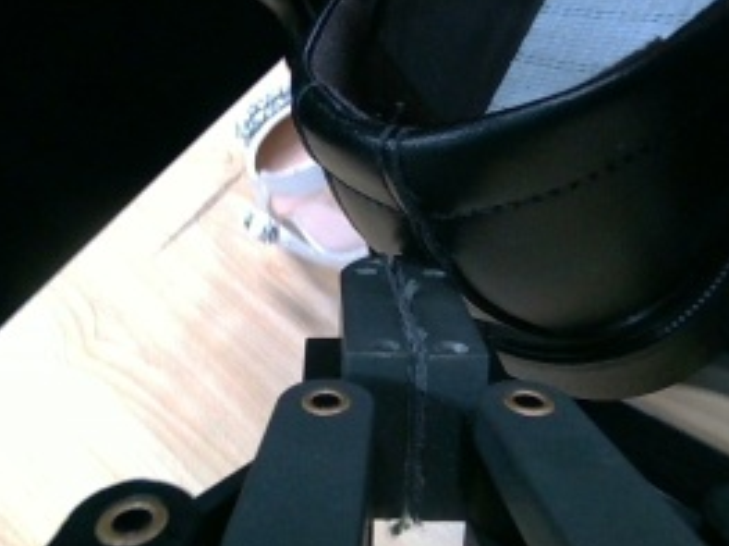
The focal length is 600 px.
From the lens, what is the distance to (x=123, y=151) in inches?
39.52

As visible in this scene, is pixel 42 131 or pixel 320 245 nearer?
pixel 320 245

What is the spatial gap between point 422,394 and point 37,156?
1.017 meters

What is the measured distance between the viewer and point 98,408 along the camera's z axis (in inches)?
14.05

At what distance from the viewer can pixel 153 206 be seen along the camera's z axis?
45.7 centimetres

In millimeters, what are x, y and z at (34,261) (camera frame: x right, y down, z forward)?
(-562, -19, 1003)

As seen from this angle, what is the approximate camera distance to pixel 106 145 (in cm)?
98.3

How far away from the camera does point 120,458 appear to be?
0.330 meters

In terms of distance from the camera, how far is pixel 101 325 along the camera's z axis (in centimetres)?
40.0

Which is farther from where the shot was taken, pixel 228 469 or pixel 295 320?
pixel 295 320

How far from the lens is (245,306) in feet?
1.193

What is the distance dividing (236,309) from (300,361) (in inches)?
2.55

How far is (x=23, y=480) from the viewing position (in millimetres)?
345

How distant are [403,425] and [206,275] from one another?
329 mm

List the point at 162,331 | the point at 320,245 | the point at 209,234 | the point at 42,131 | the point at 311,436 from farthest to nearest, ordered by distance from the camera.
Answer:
the point at 42,131, the point at 209,234, the point at 162,331, the point at 320,245, the point at 311,436

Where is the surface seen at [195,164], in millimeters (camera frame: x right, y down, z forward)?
(-133, -85, 470)

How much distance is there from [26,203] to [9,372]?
651mm

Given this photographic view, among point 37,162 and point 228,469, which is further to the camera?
point 37,162

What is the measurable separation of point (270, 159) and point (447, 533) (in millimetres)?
245

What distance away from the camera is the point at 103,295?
41.7 cm

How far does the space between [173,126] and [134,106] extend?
74mm

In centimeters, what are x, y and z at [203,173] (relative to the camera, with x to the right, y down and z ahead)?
(-12.4, -7.7, 45.9)

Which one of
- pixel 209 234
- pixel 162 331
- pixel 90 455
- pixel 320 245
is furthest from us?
pixel 209 234
